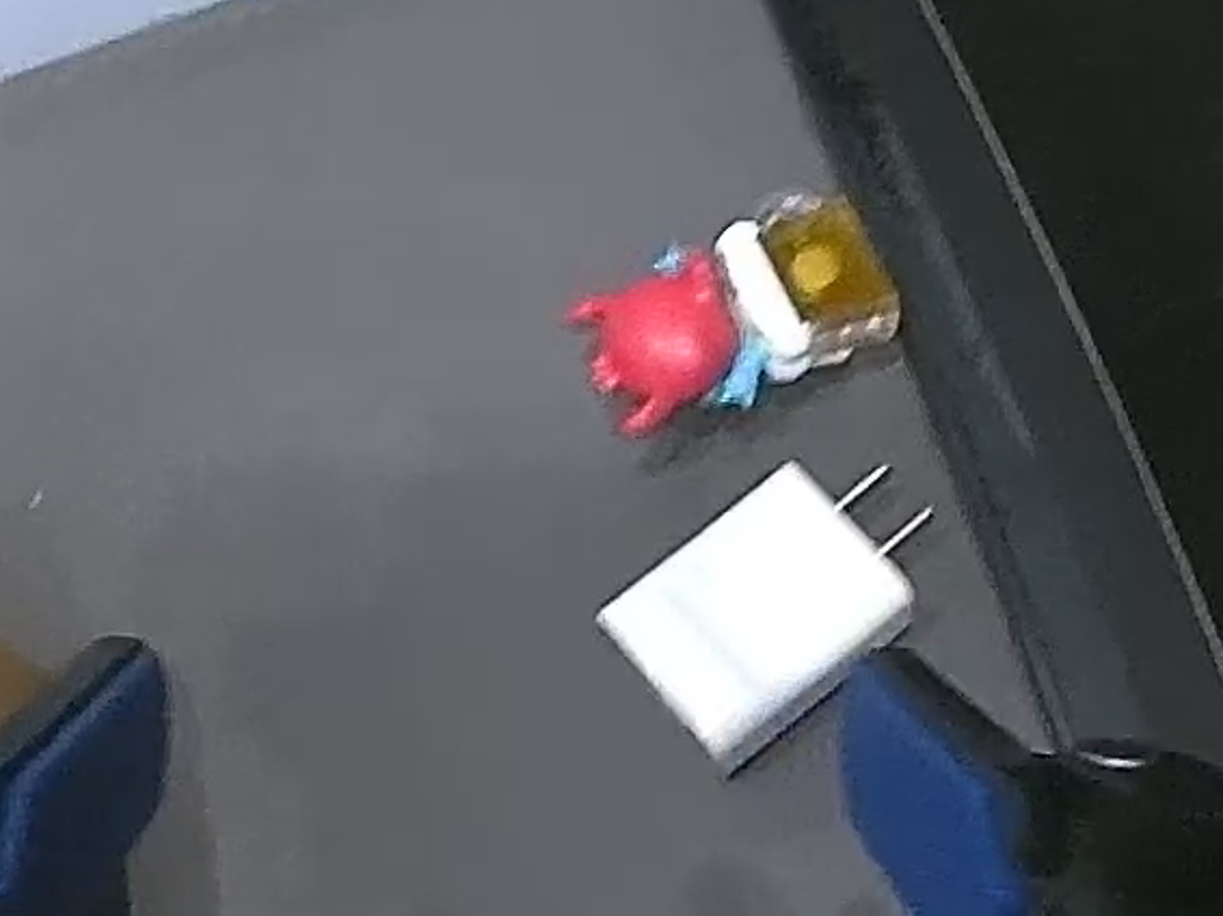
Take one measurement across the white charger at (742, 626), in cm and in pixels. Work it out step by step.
Physical span ~ 4.5 cm
Endpoints: (660, 696), (859, 527)
Apparent span = sqrt((859 - 660)**2 + (696 - 527)**2) = 261 px
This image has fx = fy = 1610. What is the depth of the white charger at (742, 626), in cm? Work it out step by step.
Distance from the camera = focal length * physical span / apparent span = 1610 * 4.5 / 261 = 27.8 cm
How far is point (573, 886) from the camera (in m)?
0.264
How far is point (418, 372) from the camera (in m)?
0.328
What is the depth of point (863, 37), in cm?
33.5
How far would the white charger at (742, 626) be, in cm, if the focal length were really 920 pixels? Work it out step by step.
Distance from the camera = focal length * physical span / apparent span = 920 * 4.5 / 261 = 15.9 cm
